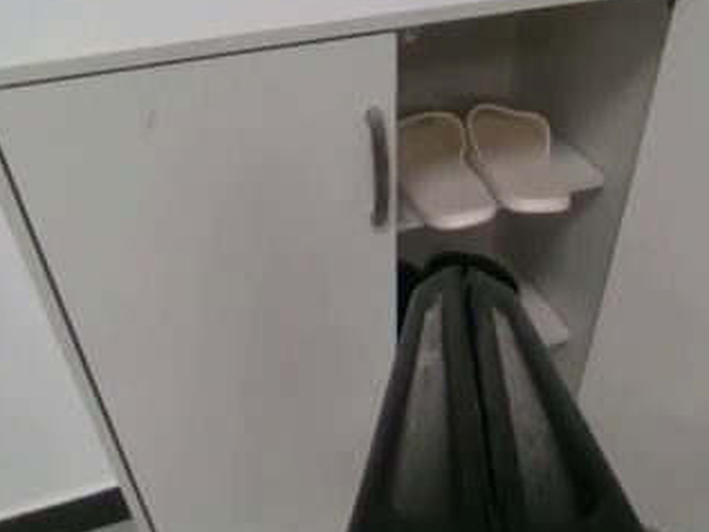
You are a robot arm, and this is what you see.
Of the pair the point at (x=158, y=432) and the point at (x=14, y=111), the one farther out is the point at (x=158, y=432).
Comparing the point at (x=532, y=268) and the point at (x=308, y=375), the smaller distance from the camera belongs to the point at (x=308, y=375).
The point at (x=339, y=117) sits 50 centimetres from the camera.
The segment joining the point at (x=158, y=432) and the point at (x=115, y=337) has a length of 11 centimetres.
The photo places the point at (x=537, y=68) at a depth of 80 centimetres.
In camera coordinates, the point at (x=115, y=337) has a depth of 54 centimetres.
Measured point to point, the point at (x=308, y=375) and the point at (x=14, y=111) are 31 centimetres apart.
